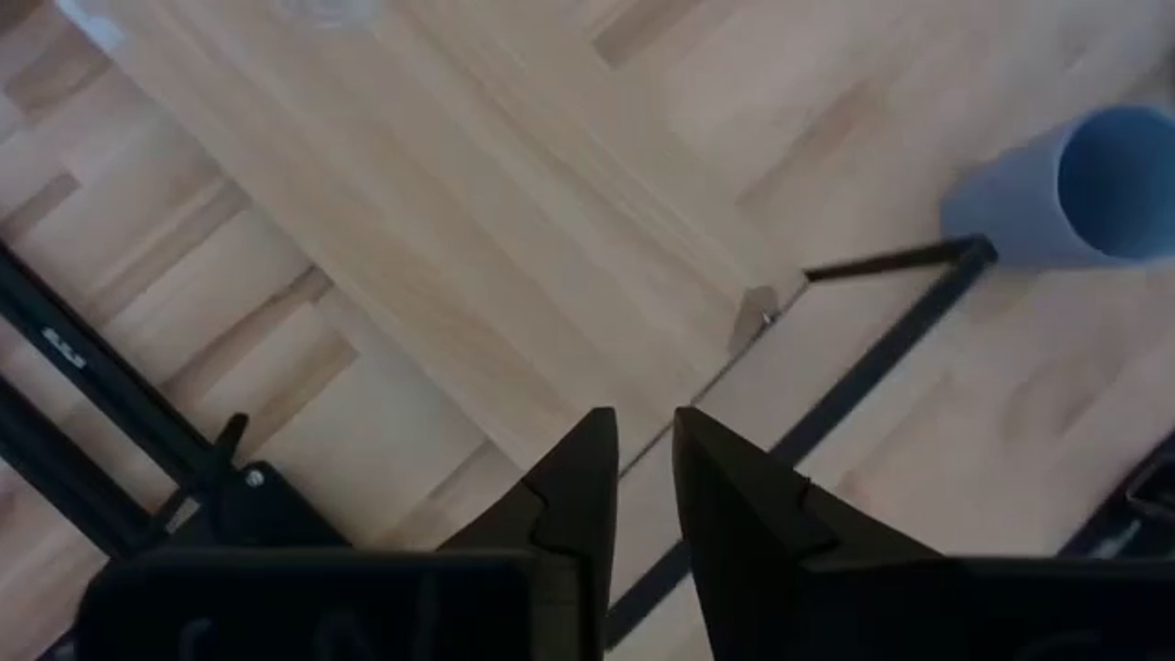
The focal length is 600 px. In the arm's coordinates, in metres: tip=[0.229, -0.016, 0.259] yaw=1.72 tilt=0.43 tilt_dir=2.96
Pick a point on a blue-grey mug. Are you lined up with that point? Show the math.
Blue-grey mug: at (1041, 184)
Spot straight below the gripper: (551, 392)
Error right in the image ≈ 0.262 m
Error up in the image ≈ 0.113 m
Image right, in the arm's axes = (cos(yaw), sin(yaw)) = (cos(1.72), sin(1.72)) = (-0.149, 0.989)
Image up, in the arm's axes = (-sin(yaw), cos(yaw)) = (-0.989, -0.149)
Move = error right · image right + error up · image up = 0.262 · (-0.149, 0.989) + 0.113 · (-0.989, -0.149) = (-0.151, 0.242) m
New position = tip + move = (0.229, -0.016) + (-0.151, 0.242) = (0.078, 0.226) m
Distance to move = √((-0.151)² + 0.242²) = 0.285 m
Lined up (within 0.02 m)? 0.285 ≥ 0.02, so no
